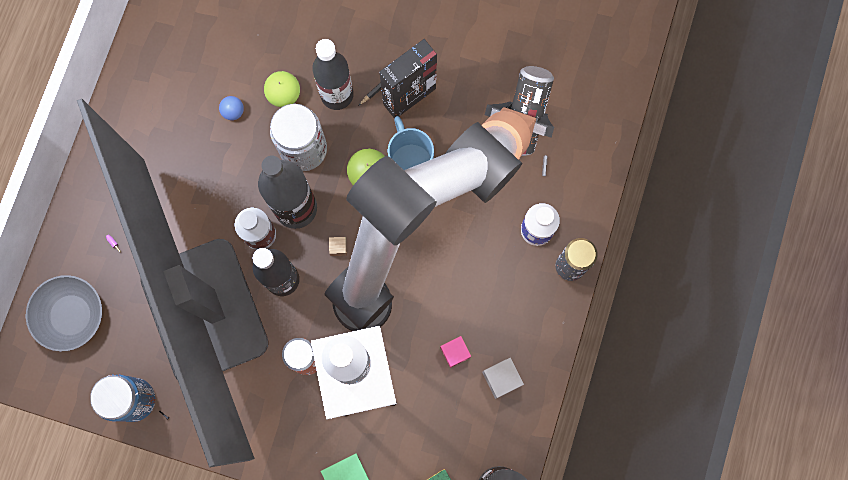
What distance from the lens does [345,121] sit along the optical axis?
74.49 inches

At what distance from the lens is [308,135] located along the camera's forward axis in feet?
5.705

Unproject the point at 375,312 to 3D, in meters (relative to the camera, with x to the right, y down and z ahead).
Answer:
(-0.077, 0.116, 1.682)

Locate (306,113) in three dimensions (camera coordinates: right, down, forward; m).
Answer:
(-0.194, -0.209, 1.746)

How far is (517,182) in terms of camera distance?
187.2cm

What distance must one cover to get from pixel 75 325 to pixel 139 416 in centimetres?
20.8

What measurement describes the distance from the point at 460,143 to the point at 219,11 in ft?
2.323

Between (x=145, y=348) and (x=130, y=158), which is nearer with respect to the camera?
(x=130, y=158)

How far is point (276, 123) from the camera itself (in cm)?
174.2

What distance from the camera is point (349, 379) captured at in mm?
1399

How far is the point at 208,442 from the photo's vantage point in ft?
4.602

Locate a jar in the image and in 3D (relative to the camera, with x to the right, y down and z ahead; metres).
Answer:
(122, 398), at (-0.477, 0.251, 1.671)

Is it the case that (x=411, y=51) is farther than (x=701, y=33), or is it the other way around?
(x=701, y=33)

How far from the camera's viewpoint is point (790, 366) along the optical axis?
9.007ft

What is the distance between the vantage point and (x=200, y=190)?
1.869 metres

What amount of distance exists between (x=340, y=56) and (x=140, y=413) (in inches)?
26.55

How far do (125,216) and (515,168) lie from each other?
0.540 metres

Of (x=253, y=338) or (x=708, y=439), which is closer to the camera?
(x=708, y=439)
